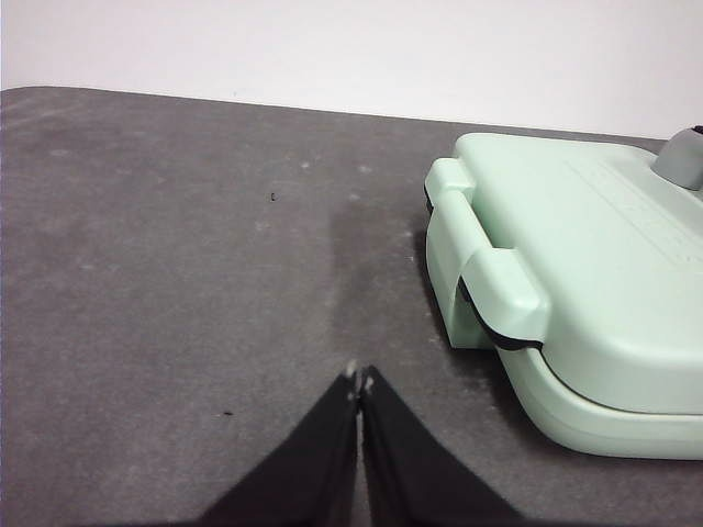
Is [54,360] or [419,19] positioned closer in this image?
[54,360]

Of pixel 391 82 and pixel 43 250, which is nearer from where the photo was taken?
pixel 43 250

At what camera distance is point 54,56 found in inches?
25.06

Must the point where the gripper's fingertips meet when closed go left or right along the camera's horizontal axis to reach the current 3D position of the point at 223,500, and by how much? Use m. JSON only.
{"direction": "left", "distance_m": 0.020}

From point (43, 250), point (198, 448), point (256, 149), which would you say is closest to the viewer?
point (198, 448)

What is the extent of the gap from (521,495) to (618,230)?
0.15 m

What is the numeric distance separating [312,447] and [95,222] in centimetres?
36.7

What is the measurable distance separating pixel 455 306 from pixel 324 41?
0.49 meters

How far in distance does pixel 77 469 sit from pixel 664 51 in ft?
2.65

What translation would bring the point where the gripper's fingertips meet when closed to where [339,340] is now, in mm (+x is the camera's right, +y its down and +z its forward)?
(-13, 17, 182)

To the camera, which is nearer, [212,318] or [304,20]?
[212,318]

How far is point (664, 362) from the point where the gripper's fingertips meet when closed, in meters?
0.14

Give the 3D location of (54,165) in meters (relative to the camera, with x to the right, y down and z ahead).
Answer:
(-0.281, -0.091, 0.462)

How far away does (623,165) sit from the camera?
36.6cm

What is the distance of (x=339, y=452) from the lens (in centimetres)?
8.8

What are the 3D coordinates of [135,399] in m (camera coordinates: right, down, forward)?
(-0.113, 0.068, 0.252)

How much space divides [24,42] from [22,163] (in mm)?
271

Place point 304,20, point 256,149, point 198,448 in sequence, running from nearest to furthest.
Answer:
point 198,448 → point 256,149 → point 304,20

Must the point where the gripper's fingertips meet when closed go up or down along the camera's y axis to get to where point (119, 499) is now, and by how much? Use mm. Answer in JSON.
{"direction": "down", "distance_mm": 69}

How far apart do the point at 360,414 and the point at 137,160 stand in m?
0.45

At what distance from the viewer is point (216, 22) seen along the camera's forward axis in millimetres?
629

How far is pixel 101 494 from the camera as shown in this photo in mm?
210

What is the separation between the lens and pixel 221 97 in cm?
68.0

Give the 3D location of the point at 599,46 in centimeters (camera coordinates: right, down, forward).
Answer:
(32.2, -29.3, 67.5)

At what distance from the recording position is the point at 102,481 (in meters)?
0.21

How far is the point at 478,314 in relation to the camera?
0.25m

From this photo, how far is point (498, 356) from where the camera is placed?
308 millimetres
